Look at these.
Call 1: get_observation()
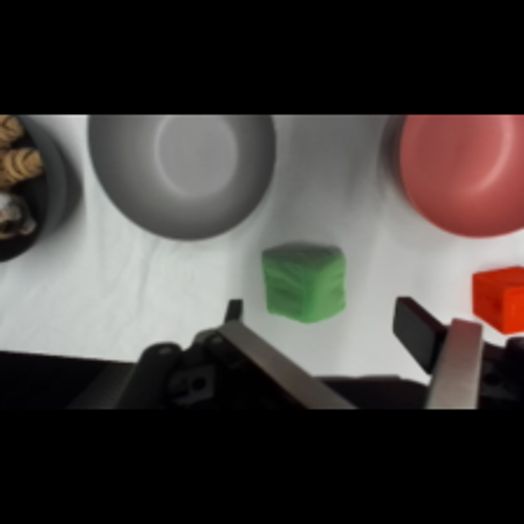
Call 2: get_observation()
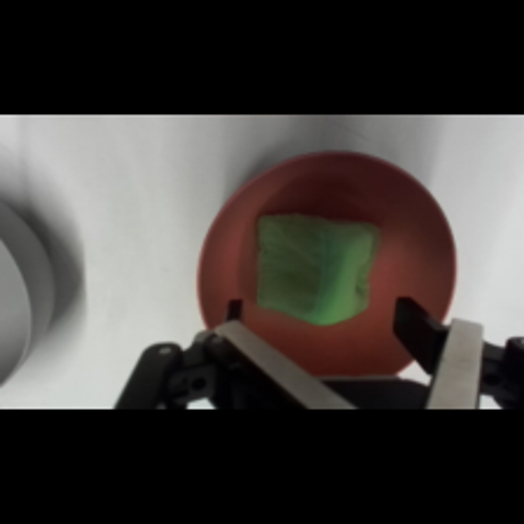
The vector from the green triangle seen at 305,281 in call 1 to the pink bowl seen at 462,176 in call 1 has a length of 20.7 centimetres.
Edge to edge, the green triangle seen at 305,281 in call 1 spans 9.5 centimetres.
